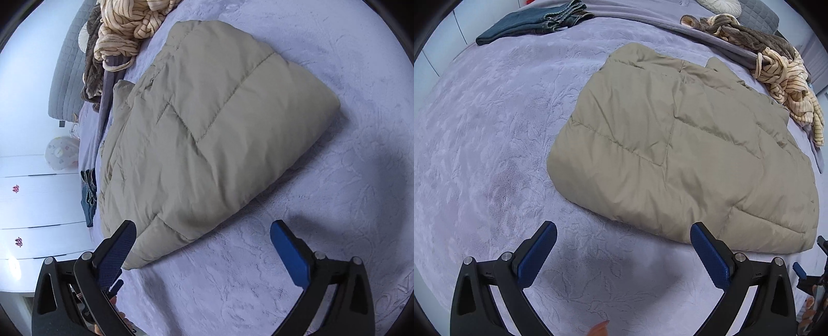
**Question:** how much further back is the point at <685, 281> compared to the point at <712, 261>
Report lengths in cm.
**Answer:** ~9.0 centimeters

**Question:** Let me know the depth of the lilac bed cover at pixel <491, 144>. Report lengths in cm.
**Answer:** ~17.0 centimeters

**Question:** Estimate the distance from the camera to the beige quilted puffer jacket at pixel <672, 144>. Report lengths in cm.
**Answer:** ~17.2 centimeters

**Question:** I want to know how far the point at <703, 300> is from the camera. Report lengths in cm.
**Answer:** ~15.0 centimeters

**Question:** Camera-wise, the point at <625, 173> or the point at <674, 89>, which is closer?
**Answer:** The point at <625, 173>

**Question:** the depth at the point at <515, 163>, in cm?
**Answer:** ~17.0 centimeters

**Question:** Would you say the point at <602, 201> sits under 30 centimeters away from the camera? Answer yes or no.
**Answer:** Yes

